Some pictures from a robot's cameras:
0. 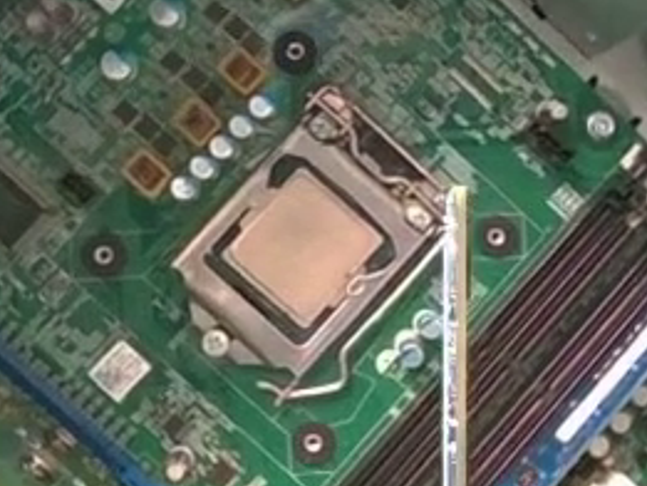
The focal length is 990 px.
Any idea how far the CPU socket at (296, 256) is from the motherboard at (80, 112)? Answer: 0.070 m
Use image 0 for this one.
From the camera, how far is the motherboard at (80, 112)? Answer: 0.268 m
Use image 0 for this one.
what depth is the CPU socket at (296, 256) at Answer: 0.265 m
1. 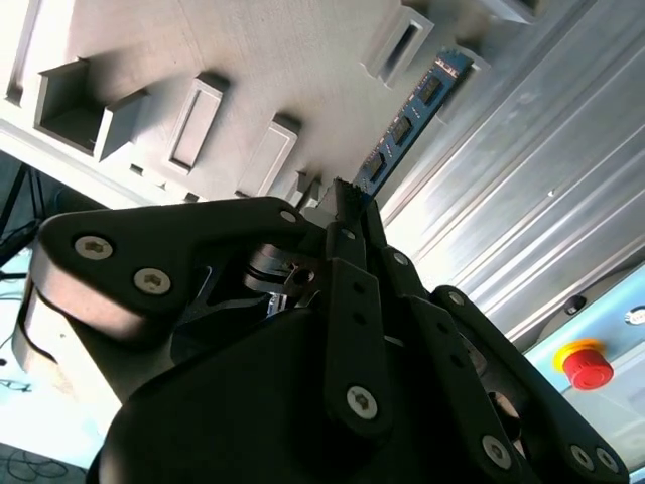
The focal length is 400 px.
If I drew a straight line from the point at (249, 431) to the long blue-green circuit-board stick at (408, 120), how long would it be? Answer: 0.124 m
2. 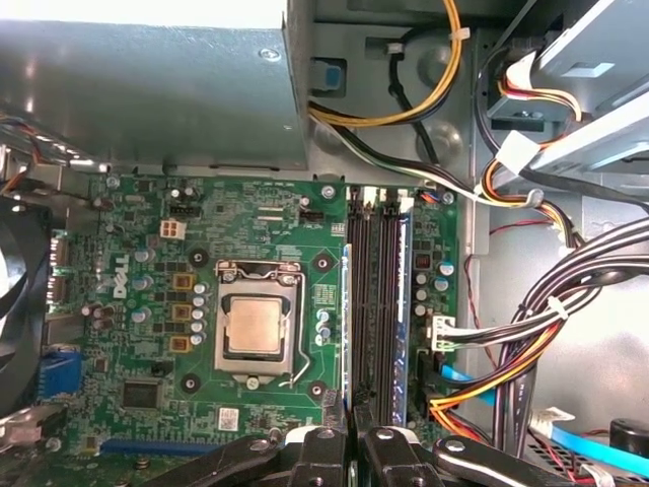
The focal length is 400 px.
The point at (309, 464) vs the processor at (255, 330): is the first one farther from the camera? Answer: No
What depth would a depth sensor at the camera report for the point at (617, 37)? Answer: 0.165 m
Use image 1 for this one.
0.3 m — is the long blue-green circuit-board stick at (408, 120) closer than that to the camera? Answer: Yes
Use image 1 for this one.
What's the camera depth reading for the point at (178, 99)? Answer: 0.230 m
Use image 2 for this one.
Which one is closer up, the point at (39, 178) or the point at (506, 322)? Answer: The point at (39, 178)
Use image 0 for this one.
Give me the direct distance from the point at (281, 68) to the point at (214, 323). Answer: 0.071 m
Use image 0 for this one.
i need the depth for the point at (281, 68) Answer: 0.268 m
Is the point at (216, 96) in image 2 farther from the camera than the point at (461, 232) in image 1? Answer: No
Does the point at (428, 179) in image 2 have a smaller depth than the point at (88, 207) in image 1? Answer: Yes
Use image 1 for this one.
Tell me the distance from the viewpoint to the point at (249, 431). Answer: 0.061 m
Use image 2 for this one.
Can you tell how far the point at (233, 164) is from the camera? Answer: 0.251 m
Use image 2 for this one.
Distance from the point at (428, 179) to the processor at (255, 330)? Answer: 0.137 m
